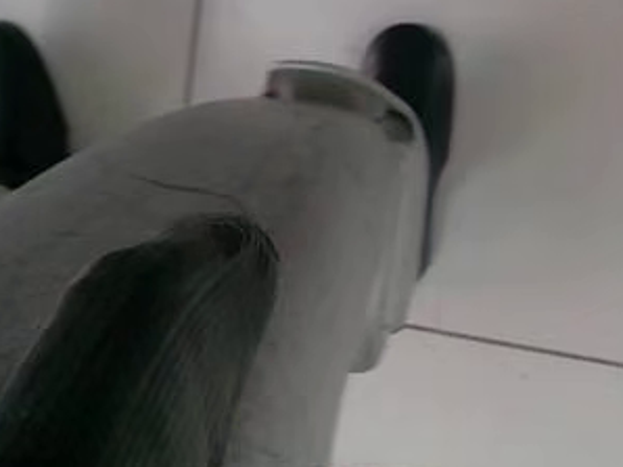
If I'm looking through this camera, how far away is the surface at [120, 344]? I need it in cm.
Maybe 7.3 centimetres.
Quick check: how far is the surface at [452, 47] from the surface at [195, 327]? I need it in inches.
Best guess: 20.2 inches.
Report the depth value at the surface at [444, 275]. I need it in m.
Approximately 0.610 metres.
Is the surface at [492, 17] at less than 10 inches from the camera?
No.
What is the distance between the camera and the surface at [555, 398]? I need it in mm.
Looks like 622 millimetres.
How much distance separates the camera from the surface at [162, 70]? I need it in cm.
It's about 61.9 centimetres away.
